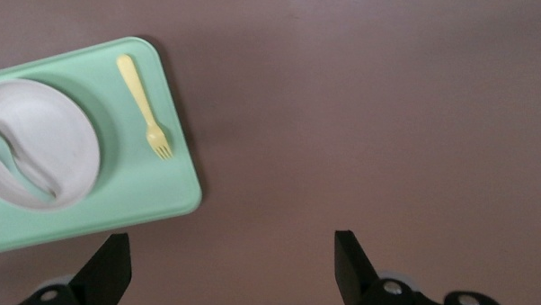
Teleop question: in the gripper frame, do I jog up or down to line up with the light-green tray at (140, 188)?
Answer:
Down.
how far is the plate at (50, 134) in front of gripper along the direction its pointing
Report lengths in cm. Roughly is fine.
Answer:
34cm.
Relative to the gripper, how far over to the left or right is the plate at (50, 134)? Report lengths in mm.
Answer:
Left 281mm.
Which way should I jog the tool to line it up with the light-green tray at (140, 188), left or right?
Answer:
Left.
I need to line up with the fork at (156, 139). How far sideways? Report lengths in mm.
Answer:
Left 126mm.
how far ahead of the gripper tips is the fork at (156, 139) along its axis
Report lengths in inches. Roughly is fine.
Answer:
13in.
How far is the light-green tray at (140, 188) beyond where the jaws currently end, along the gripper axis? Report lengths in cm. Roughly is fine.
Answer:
35cm.
